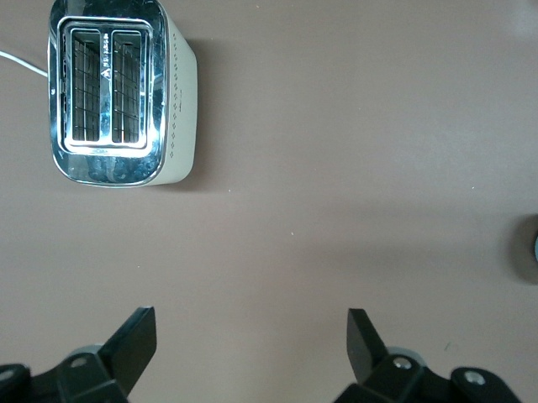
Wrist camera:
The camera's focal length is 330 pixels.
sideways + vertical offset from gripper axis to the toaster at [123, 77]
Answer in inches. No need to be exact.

left 8 inches; up 8 inches

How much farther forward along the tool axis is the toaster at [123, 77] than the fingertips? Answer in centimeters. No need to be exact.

roughly 30 centimeters

